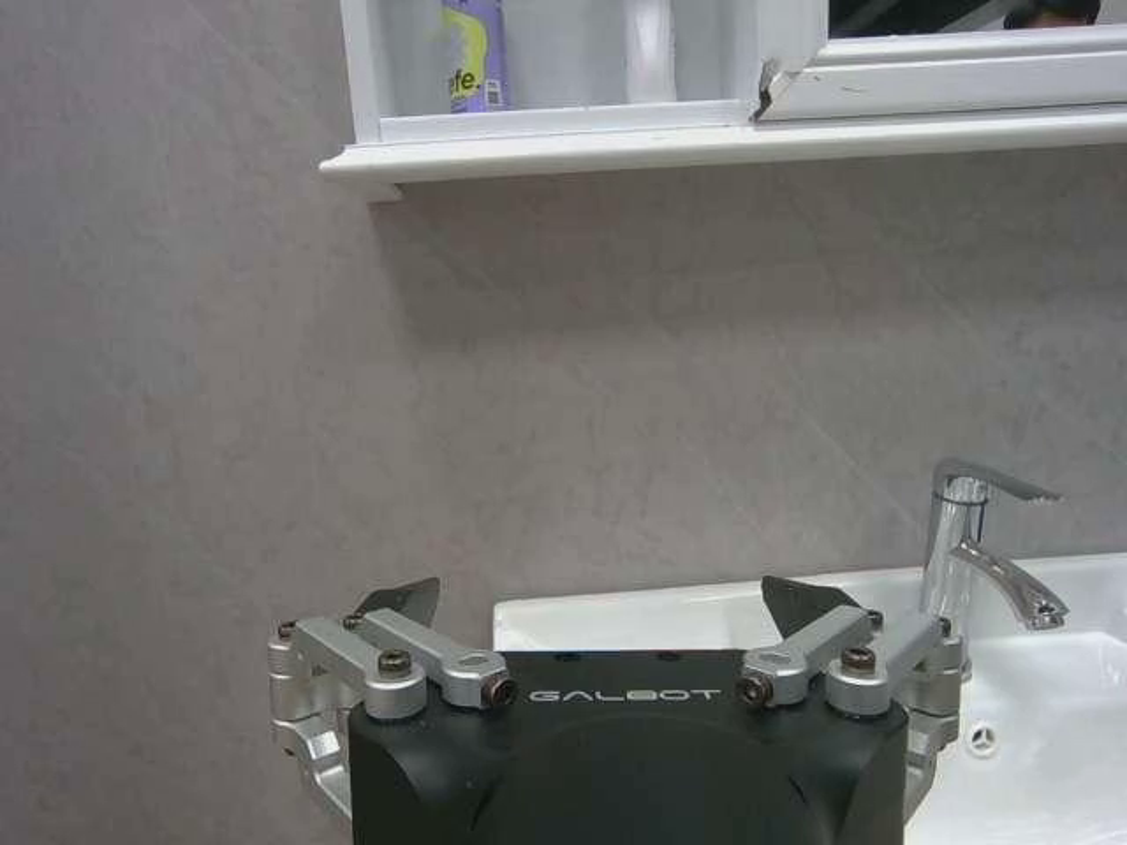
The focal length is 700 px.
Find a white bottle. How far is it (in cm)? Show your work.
Pixel: (648, 37)
Opposite edges: (625, 52), (672, 50)
Size in the image = √((672 - 625)² + (52 - 50)²) = 47 px
Physical size ≈ 3.4 cm
Depth = focal length · physical size / size in the image = 700 · 3.4 / 47 = 50.6 cm
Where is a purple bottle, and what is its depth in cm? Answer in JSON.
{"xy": [471, 51], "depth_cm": 49.1}
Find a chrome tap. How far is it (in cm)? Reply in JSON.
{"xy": [972, 529], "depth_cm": 56.1}
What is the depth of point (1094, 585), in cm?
64.9
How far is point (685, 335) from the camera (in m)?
0.610
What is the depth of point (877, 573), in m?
0.660
